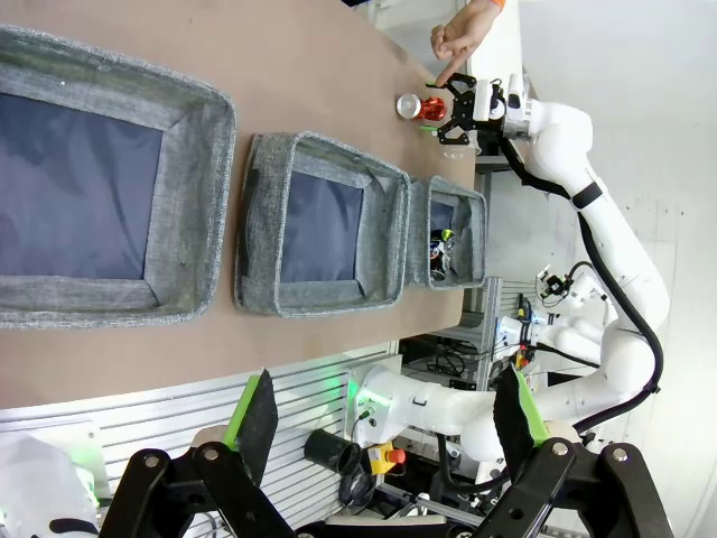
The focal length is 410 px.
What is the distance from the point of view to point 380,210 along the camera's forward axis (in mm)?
686

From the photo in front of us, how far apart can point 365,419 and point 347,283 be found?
44.7 cm

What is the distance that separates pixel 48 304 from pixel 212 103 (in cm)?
25.1

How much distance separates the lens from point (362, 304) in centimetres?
61.5

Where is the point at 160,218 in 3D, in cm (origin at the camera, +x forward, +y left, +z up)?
(39.3, 21.6, 6.1)

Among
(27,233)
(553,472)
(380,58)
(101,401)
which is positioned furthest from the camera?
(380,58)

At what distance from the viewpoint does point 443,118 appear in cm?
81.3

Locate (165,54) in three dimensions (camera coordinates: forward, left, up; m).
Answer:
(0.370, 0.222, 0.247)

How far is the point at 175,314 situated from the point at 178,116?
212 mm

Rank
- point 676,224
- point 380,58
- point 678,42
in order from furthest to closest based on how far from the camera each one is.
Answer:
point 676,224 > point 678,42 > point 380,58

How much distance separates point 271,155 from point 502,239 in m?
3.500

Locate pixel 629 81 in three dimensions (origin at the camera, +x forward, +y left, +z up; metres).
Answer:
(2.137, -1.818, 1.332)

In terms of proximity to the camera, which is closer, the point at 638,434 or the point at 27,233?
the point at 27,233

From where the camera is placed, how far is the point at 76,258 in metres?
0.323

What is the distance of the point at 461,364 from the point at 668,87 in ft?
7.838

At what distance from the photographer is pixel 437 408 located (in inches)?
34.66

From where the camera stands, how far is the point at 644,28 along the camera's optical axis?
156.2cm

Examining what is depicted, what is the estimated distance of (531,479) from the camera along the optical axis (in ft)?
0.274

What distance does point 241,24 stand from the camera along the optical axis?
0.441 m

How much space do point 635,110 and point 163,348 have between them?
340.8cm

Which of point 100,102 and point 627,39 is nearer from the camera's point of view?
point 100,102

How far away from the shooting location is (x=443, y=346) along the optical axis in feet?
7.729

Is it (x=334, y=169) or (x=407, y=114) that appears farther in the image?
(x=407, y=114)
